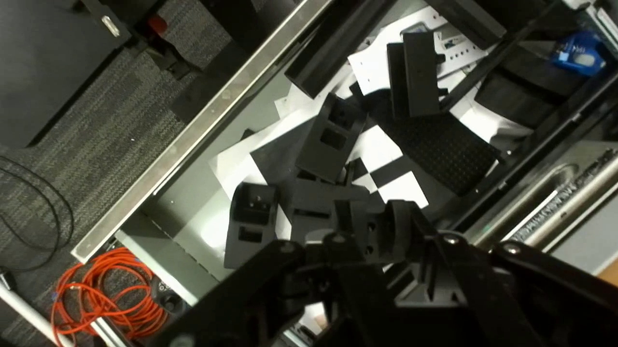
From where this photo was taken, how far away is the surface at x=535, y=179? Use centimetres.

~29.9 cm.

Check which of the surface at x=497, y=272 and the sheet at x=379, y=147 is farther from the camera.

The sheet at x=379, y=147.

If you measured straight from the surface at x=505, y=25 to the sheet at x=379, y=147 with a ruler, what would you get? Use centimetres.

~16.5 cm.

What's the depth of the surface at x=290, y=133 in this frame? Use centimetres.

~38.4 cm.

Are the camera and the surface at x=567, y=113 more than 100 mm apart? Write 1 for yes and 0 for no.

1

